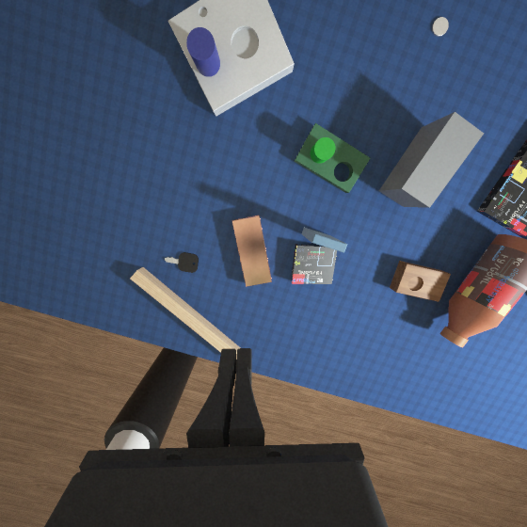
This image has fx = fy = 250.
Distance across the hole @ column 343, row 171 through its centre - 2.4 cm
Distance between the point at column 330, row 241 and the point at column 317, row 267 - 8.4 cm
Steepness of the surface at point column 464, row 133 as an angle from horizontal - 0°
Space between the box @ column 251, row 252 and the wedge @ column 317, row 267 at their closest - 2.8 cm
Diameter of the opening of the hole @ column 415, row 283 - 2.1 cm
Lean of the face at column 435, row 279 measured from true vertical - 90°
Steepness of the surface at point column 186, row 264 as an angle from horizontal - 0°
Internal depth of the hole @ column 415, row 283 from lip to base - 0.4 cm
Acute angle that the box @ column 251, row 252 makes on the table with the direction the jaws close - 79°
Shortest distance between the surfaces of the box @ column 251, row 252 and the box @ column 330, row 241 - 5.3 cm
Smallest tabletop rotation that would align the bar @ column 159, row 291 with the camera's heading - 45°
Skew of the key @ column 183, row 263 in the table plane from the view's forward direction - 79°
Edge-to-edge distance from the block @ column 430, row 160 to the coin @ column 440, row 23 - 9.7 cm
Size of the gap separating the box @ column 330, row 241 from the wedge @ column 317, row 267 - 0.6 cm
